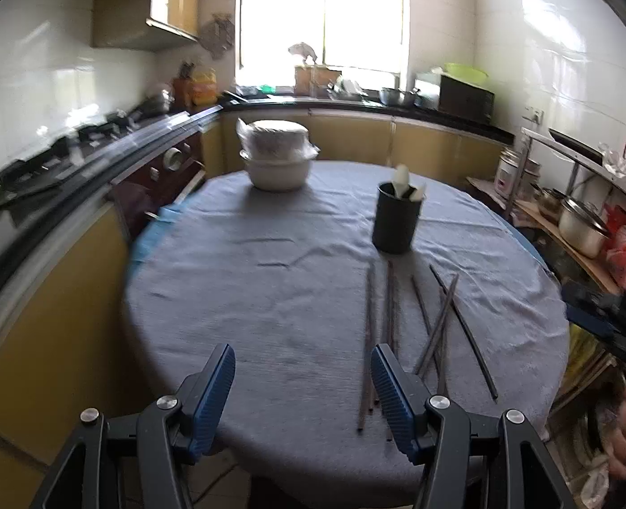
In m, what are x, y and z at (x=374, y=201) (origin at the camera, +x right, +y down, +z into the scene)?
(0.145, -0.126, 0.630)

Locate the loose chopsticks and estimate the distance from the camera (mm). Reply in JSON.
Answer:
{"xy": [391, 307], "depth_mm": 350}

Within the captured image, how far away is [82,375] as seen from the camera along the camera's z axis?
26.4cm

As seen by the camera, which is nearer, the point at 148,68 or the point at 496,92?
the point at 148,68

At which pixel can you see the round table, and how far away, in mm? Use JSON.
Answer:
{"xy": [256, 312], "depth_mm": 335}

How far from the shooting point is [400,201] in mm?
400

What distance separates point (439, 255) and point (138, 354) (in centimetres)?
49.6

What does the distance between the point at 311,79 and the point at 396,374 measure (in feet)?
5.953

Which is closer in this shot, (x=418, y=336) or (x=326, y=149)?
(x=418, y=336)

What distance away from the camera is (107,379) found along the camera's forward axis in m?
0.321

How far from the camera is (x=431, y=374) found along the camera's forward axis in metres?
0.266

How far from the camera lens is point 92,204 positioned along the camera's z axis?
0.335m

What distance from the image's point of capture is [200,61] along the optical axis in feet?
4.494

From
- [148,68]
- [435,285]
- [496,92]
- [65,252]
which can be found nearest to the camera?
[65,252]

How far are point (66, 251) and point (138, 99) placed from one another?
1.466 meters

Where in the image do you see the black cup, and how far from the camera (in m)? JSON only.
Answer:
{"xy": [397, 220], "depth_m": 0.420}

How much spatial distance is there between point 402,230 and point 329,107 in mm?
1028

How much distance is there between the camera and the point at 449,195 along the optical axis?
0.723 metres

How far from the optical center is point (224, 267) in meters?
0.403

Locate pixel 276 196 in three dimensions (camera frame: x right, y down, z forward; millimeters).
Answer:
(-84, -136, 623)

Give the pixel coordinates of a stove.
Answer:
[55, 155]
